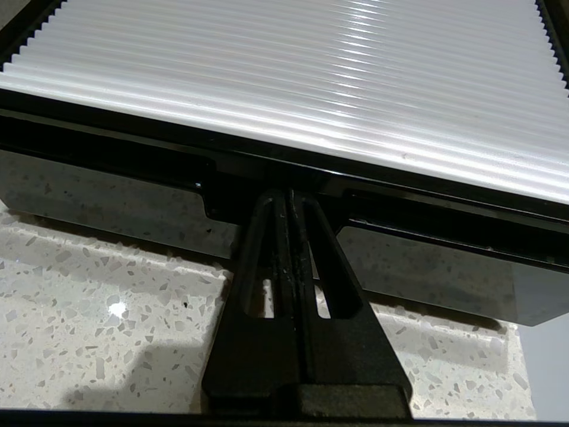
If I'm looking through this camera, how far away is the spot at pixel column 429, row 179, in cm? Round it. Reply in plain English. The z-distance from the camera to the spot at pixel column 429, row 179 is 11 centimeters.
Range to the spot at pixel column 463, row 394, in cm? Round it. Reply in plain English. The z-distance from the camera to the spot at pixel column 463, row 394 is 15 centimeters.
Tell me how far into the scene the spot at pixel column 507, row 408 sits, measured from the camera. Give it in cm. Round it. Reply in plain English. Measured from the camera, the spot at pixel column 507, row 408 is 15 centimeters away.
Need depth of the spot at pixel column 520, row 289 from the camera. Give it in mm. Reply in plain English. From where the picture was taken, the spot at pixel column 520, row 289 is about 131 millimeters away.
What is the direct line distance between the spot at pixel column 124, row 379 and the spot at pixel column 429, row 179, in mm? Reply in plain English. distance from the spot at pixel column 124, row 379 to the spot at pixel column 429, row 179 is roughly 122 millimeters
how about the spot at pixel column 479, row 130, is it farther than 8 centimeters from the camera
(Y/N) Y.
